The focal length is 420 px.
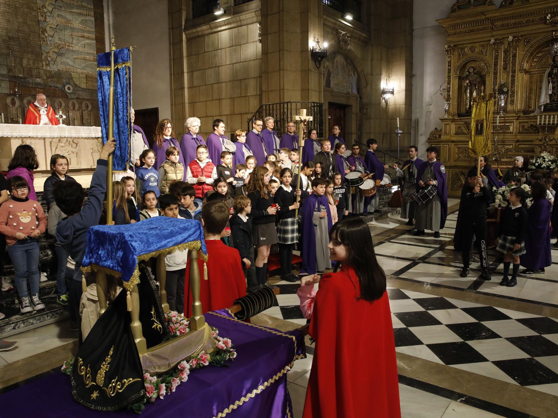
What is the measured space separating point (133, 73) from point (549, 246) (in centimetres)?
1407

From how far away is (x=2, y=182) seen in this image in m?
5.09

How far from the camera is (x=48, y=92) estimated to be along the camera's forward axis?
12.4 m

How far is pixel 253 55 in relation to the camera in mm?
12984

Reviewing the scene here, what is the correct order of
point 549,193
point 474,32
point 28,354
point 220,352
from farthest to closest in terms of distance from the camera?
point 474,32 > point 549,193 > point 28,354 > point 220,352

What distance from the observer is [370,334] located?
2.22m

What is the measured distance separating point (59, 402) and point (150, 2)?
1568 centimetres

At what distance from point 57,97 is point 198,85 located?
4291mm

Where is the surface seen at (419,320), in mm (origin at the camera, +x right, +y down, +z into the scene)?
(1570, 1240, 4699)

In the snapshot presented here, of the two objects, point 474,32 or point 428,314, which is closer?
point 428,314

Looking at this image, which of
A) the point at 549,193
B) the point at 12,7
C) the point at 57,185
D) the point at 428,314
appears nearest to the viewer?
the point at 57,185

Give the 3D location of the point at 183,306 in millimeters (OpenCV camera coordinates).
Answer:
(-884, 912, 3962)

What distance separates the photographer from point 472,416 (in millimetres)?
2947

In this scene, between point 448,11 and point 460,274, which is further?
point 448,11

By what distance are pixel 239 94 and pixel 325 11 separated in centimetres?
367

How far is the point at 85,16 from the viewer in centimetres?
1363

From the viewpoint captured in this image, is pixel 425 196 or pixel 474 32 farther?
pixel 474 32

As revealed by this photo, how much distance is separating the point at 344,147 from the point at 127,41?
32.9 ft

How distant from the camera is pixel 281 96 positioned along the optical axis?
1216 centimetres

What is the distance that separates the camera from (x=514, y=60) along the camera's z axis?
13.5 metres

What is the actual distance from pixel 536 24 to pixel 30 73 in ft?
49.5

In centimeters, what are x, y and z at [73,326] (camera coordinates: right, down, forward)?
(-211, 121, 438)

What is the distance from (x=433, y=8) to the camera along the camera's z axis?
50.6ft
